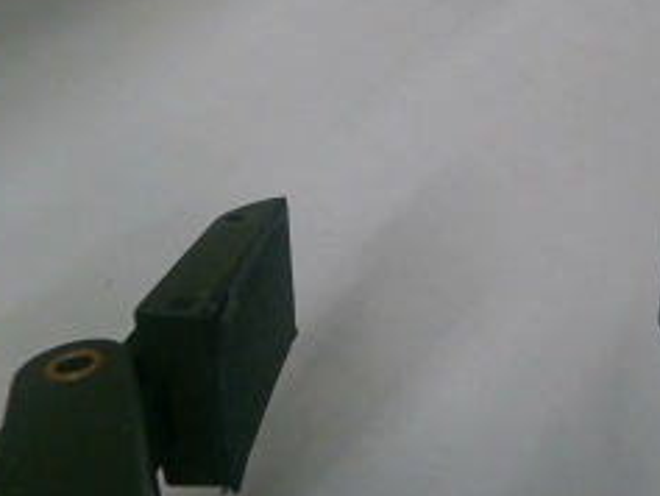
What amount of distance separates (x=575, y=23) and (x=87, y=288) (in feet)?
0.559

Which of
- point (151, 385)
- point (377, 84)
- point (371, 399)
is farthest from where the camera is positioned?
point (377, 84)

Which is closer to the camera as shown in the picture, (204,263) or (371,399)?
(204,263)

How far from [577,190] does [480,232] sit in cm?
3.6

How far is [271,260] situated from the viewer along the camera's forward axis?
0.093 meters

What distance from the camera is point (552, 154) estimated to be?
173 millimetres

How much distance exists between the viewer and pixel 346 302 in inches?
5.84

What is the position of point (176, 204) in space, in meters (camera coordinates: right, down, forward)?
(-0.036, -0.011, 0.153)

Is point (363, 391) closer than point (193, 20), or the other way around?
point (363, 391)

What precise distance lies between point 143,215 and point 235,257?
0.074 meters

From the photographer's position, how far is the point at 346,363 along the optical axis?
143mm

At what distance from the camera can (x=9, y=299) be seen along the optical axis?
5.52 inches

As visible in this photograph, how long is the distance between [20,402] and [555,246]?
13.4 centimetres

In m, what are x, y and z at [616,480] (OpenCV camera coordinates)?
(0.069, 0.056, 0.137)

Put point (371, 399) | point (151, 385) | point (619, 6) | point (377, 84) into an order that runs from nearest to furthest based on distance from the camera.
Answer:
point (151, 385), point (371, 399), point (377, 84), point (619, 6)

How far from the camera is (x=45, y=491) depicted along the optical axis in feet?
0.179

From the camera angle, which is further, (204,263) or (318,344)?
(318,344)

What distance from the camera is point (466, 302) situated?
15.1 cm

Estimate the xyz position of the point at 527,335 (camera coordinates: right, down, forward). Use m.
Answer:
(0.051, 0.023, 0.150)

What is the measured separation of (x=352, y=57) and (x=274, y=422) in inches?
4.10

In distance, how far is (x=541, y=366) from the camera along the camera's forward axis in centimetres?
14.7

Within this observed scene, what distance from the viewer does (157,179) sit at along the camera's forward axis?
6.09 inches

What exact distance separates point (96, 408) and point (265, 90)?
0.120 metres
